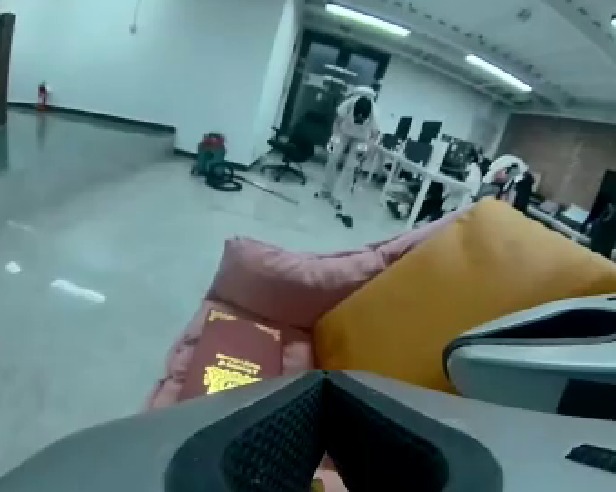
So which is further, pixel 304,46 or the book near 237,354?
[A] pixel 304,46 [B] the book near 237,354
[A] pixel 304,46
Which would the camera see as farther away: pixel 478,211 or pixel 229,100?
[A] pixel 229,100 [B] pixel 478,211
[A] pixel 229,100
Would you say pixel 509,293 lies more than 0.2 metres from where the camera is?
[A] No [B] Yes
[B] Yes
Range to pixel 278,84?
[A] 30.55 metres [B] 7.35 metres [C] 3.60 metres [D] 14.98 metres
[C] 3.60 metres
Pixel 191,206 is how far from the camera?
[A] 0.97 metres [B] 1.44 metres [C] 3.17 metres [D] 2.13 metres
[D] 2.13 metres
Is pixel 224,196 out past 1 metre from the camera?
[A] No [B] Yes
[B] Yes
